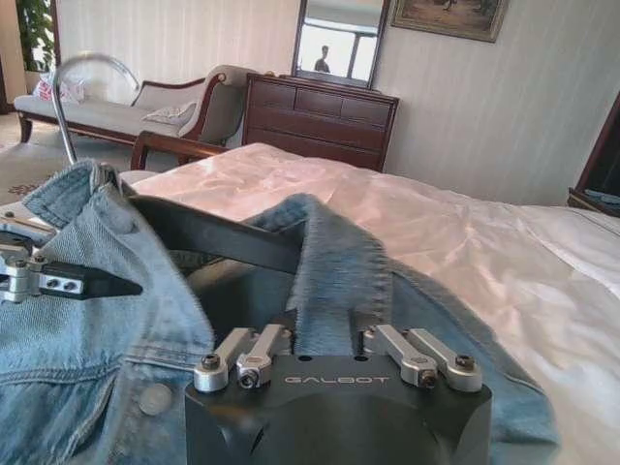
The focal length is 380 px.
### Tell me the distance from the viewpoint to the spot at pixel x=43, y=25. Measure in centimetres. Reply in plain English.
The distance from the camera to the spot at pixel x=43, y=25 is 409.0 cm.

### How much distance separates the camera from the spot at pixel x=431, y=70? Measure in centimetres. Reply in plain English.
The spot at pixel x=431, y=70 has a depth from the camera of 300.4 cm.

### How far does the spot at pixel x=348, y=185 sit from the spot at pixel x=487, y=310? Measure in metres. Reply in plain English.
The segment joining the spot at pixel x=487, y=310 and the spot at pixel x=348, y=185 has a length of 0.643 m.

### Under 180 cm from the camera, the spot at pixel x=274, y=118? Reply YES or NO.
NO

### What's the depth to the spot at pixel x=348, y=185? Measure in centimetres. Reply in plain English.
The range from the camera to the spot at pixel x=348, y=185 is 117.1 cm.

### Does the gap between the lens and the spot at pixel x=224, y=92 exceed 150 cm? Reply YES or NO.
YES

